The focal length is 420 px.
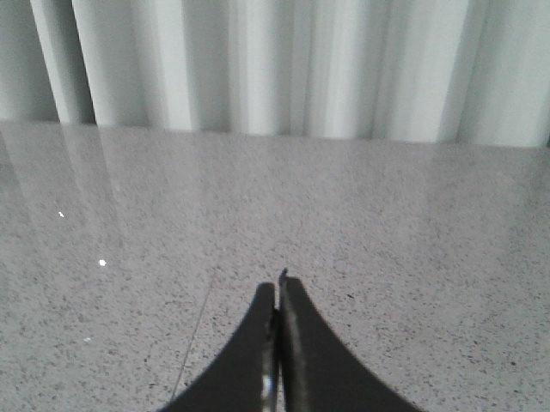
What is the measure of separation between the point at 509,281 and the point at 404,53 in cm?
38.2

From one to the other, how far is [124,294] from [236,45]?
16.83 inches

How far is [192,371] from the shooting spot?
0.30m

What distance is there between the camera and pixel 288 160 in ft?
1.97

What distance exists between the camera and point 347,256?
0.41 metres

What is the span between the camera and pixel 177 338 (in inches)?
12.73

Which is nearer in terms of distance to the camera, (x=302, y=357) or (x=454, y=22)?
(x=302, y=357)

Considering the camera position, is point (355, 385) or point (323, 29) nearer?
point (355, 385)

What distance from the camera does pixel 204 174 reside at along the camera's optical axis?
56.0 cm

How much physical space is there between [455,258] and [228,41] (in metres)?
0.45

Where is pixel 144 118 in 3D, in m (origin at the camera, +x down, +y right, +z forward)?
(-0.134, -0.218, 0.728)

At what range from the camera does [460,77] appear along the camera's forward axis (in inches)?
24.74

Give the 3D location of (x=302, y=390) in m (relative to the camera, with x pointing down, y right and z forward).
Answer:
(0.031, 0.005, 0.069)

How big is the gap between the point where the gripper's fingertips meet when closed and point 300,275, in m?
0.28

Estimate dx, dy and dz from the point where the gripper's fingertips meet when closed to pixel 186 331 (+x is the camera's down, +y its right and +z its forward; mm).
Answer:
(73, -69, 213)

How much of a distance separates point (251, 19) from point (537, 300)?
491 millimetres

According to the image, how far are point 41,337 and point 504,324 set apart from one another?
0.36 m

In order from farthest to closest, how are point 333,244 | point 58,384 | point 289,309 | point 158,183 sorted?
point 158,183 > point 333,244 > point 58,384 > point 289,309

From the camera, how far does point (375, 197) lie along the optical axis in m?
0.51

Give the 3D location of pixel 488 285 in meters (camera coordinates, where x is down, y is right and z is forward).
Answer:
(0.080, 0.192, 0.380)

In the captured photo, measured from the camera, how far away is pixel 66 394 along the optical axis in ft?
0.93

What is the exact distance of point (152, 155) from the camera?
609 mm

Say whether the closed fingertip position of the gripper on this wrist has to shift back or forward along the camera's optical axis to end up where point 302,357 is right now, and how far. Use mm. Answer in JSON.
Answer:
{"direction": "back", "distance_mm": 40}

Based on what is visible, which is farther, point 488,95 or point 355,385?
point 488,95

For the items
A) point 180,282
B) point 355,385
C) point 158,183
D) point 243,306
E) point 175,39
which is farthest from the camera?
point 175,39

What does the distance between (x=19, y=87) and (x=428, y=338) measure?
0.72 metres

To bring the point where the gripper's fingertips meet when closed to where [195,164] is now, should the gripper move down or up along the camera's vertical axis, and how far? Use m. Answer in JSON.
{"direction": "up", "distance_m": 0.076}
